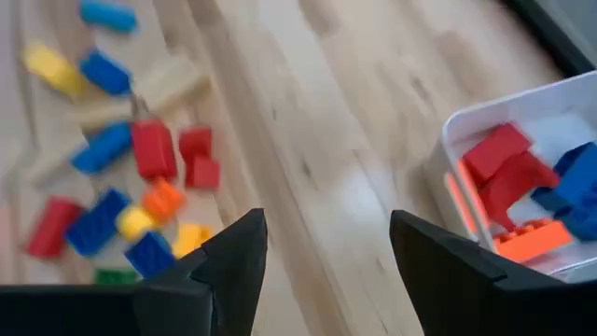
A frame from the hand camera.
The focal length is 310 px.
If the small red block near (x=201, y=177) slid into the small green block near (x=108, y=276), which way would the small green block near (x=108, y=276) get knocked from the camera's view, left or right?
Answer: left
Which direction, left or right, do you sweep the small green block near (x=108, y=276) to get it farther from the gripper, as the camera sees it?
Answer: left
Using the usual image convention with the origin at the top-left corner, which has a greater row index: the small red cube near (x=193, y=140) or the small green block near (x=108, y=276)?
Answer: the small green block
